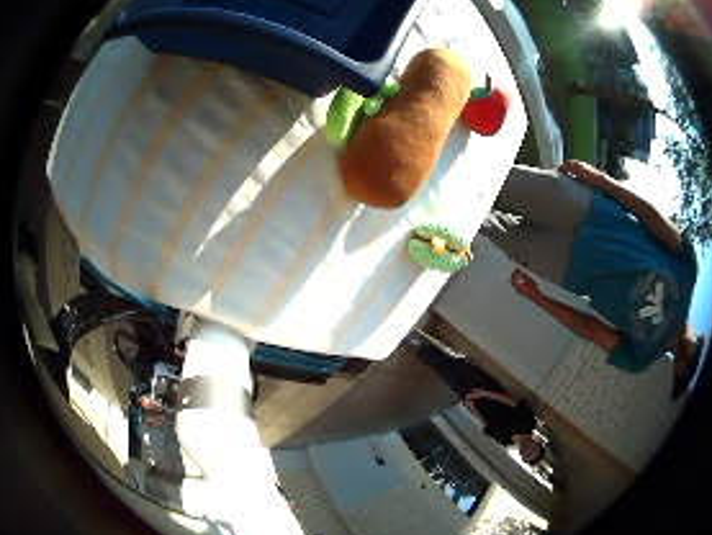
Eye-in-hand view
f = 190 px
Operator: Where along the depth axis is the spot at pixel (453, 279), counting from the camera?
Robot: Around 181.5 cm.
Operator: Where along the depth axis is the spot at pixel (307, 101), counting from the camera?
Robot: Around 14.2 cm.
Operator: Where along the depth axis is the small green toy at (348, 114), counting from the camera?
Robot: Around 11.4 cm.
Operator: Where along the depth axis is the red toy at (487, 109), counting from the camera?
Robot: Around 17.6 cm.
